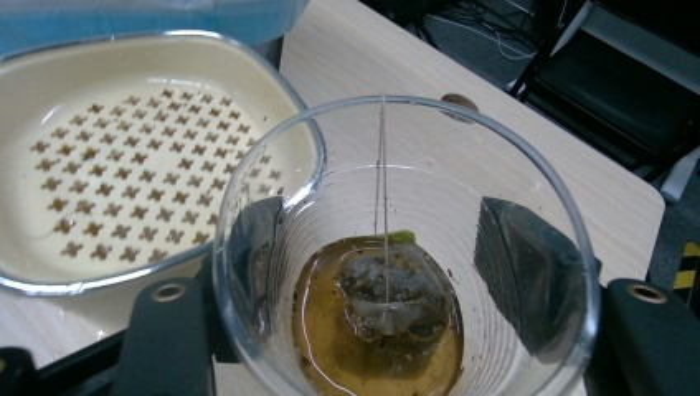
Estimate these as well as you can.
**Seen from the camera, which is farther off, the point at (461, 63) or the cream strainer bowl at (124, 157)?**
The point at (461, 63).

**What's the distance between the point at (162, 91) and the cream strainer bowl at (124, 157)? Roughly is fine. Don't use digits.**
Five centimetres.

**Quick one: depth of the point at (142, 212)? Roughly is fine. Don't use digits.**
Sixteen centimetres.

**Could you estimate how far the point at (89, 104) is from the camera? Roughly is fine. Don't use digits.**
Nineteen centimetres.

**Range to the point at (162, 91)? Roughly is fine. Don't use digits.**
Twenty-one centimetres.

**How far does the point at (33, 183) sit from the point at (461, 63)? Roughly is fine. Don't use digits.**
One hundred eighty-six centimetres.

